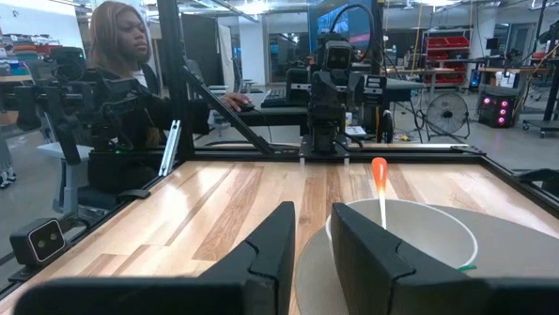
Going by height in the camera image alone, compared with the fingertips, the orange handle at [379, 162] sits higher.
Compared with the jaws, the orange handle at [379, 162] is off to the right.
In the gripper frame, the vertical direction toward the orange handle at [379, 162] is down.
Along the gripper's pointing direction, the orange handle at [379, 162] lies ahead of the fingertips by 0.30 metres.
